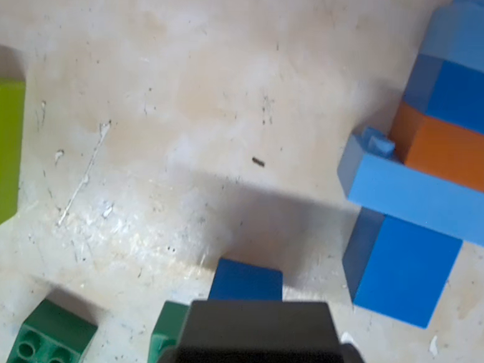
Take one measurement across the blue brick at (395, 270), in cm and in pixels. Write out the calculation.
Physical size ≈ 3.7 cm
Opposite edges: (381, 313), (412, 223)
Size in the image = √((412 - 381)² + (313 - 223)²) = 95 px
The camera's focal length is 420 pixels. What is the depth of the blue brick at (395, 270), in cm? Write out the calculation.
Distance = focal length × physical size / size in the image = 420 × 3.7 / 95 = 16.4 cm
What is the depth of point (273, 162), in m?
0.194
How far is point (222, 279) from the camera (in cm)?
19.1
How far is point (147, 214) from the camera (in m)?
0.204
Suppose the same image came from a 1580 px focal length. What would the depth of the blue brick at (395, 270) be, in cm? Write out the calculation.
Distance = focal length × physical size / size in the image = 1580 × 3.7 / 95 = 61.5 cm
